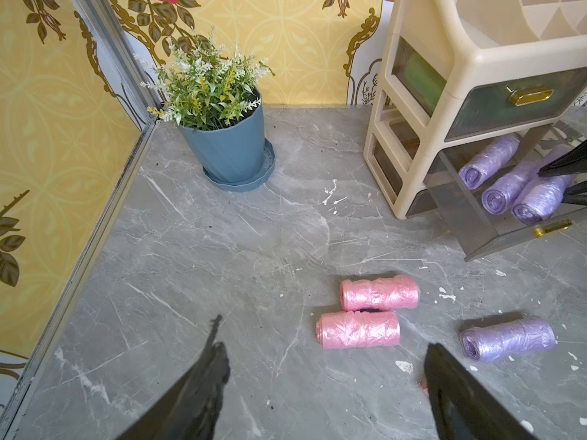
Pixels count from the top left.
Q: Which sideways direction should the gripper take to stay clear of the lilac roll at pixel (488, 161)?
A: Left
Q: Should the robot move its gripper left or right to line up with the gold handle at pixel (527, 96)?
A: Right
Q: Is the potted plant at pixel (206, 82) to the left of the tool center point of the end effector?
A: Yes
Q: hey, in this photo is the top drawer at pixel (505, 104) on the left or right side of the potted plant at pixel (206, 82)?
A: Right
Q: Image-space vertical direction of the potted plant at pixel (206, 82) relative to the lilac roll at pixel (488, 161): up or down?
A: Up
Q: To widen the gap from the top drawer at pixel (505, 104), which vertical direction should the gripper move in the picture?
A: Down
